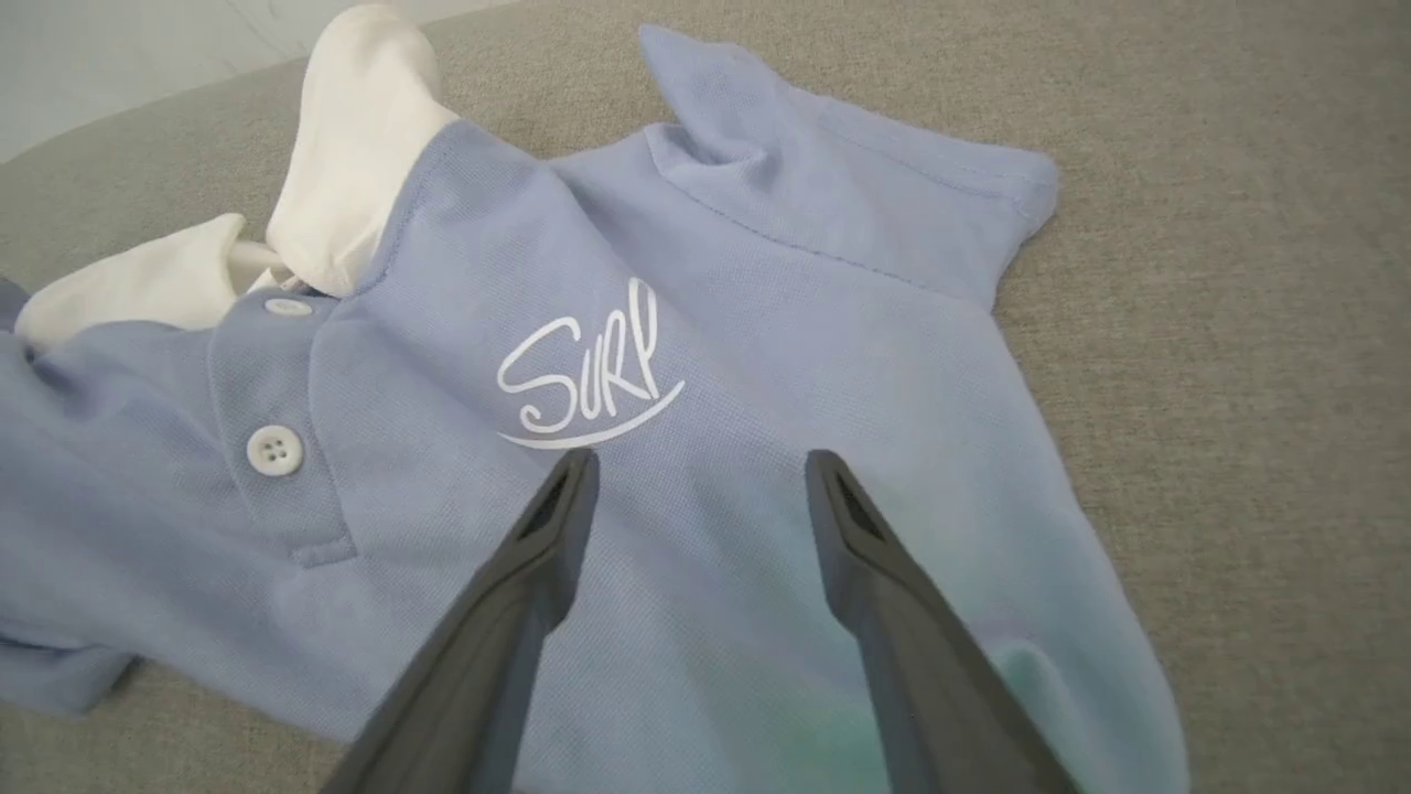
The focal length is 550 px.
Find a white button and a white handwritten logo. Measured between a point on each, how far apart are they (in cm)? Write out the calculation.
White button: pixel (277, 448), depth ≈ 13.6 cm
White handwritten logo: pixel (600, 378), depth ≈ 14.1 cm
Difference across the image ≈ 8.3 cm
Depth difference = 14.1 − 13.6 = 0.5 cm
Distance = √(difference across the image² + depth difference²) = √(8.3² + 0.5²) = 8.3 cm
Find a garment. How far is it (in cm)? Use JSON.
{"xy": [692, 299], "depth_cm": 15.6}
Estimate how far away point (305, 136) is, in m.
0.178
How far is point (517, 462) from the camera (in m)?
0.138
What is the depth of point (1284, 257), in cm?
15.3
